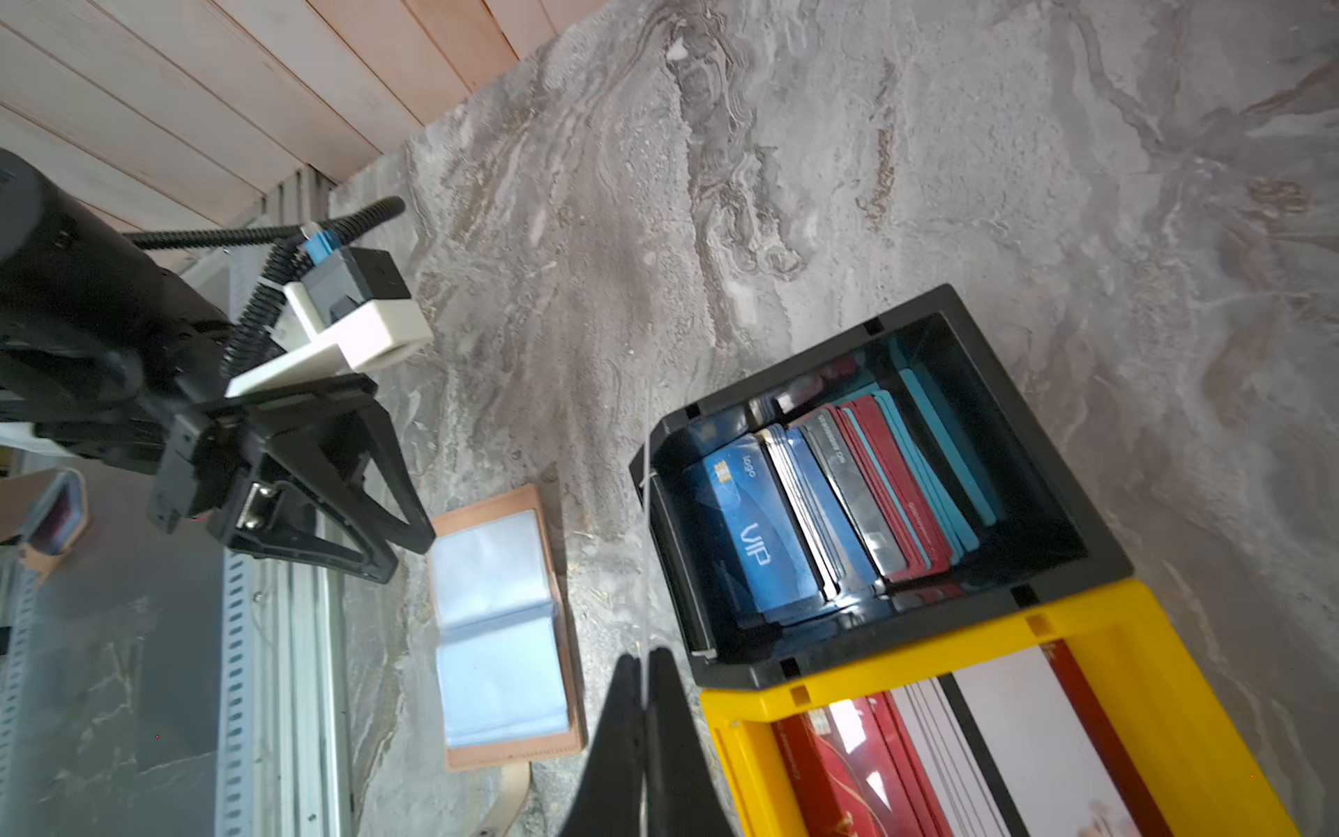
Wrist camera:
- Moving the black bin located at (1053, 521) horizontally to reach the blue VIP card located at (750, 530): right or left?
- Left
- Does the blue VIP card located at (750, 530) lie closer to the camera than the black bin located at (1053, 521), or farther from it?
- Farther
